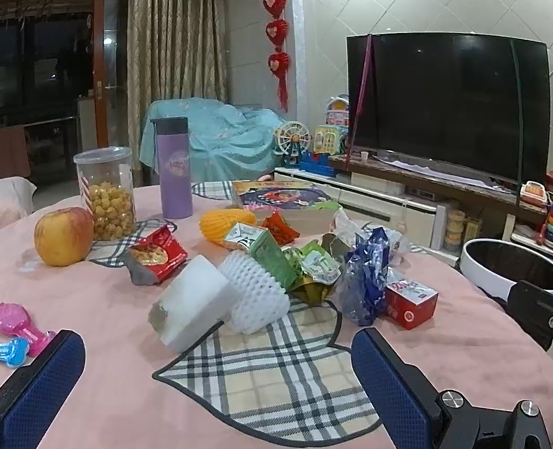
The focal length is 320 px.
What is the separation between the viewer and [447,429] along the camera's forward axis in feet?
0.19

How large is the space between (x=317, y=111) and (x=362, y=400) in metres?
2.25

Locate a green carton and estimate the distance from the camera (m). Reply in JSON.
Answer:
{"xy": [273, 255], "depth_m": 0.336}

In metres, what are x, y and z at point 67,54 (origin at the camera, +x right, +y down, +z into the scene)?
(-2.115, -1.882, 2.576)

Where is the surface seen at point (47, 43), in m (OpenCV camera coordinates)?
(-2.259, -1.973, 2.349)

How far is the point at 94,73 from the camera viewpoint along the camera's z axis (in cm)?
218.3

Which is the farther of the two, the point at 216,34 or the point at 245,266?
the point at 216,34

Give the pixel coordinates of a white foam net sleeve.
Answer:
[255, 295]

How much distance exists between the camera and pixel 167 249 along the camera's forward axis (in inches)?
14.85

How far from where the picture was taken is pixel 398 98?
1608mm

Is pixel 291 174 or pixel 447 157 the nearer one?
pixel 447 157

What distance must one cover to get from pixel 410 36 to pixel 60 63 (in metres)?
3.27

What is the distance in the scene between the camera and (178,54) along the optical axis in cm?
247.0

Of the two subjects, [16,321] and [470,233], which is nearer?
[16,321]

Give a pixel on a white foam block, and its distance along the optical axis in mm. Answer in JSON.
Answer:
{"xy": [192, 305], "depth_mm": 254}

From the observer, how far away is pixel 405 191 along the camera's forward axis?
1633 millimetres

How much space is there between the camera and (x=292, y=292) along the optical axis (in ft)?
1.15

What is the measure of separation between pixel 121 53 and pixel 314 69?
5.274 feet

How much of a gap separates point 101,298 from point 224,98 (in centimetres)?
291.3

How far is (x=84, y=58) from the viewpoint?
2718 mm
